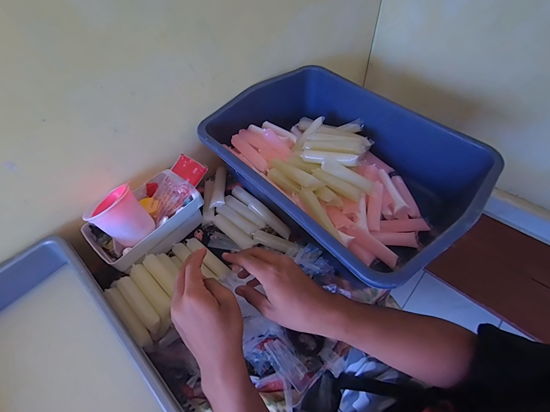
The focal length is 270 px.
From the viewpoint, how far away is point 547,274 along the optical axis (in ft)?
2.75

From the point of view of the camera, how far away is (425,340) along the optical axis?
347 mm

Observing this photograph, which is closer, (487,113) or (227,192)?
(227,192)

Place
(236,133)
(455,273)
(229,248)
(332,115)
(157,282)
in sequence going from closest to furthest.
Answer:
(157,282)
(229,248)
(236,133)
(332,115)
(455,273)

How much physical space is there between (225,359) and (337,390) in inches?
15.34

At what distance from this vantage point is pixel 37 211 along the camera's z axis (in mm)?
421

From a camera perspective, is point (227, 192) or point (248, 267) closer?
point (248, 267)

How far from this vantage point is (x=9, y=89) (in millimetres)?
331

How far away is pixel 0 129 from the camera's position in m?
0.35

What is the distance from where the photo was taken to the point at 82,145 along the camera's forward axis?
0.42 metres

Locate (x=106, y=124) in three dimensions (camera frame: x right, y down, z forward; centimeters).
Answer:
(-27.1, -13.2, 43.4)

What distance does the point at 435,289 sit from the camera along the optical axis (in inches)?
33.58

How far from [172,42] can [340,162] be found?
1.179 feet

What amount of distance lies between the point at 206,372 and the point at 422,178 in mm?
556

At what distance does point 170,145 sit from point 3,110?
232mm

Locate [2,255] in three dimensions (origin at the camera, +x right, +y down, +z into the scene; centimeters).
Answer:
(-41.7, 7.6, 41.1)

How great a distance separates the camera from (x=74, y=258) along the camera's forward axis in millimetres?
411

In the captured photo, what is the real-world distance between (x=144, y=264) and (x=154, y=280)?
0.04 meters

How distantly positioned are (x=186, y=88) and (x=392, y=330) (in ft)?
1.70

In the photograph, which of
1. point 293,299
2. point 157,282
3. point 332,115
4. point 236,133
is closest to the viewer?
point 293,299

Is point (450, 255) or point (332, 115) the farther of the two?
point (450, 255)

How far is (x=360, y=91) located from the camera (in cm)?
60.4

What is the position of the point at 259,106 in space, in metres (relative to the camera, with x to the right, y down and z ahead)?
(-0.035, -0.235, 0.632)
